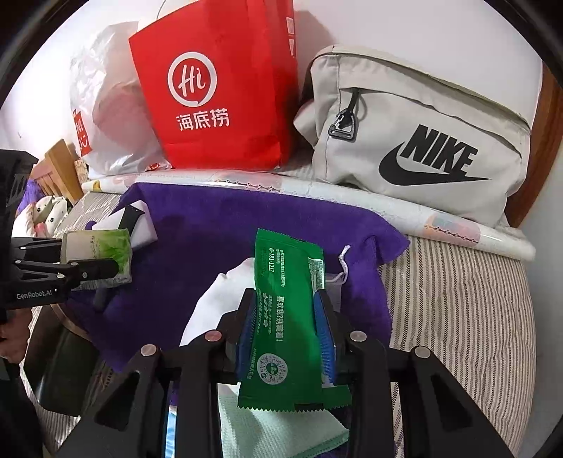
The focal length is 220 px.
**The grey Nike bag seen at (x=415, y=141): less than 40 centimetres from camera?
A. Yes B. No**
A. Yes

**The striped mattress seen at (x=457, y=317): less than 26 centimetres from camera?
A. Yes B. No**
A. Yes

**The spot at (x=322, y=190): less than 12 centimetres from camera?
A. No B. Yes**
A. No

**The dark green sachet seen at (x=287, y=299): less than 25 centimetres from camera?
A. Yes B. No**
A. Yes

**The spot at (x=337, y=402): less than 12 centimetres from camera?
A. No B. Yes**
B. Yes

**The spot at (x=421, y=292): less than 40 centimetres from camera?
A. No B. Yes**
B. Yes

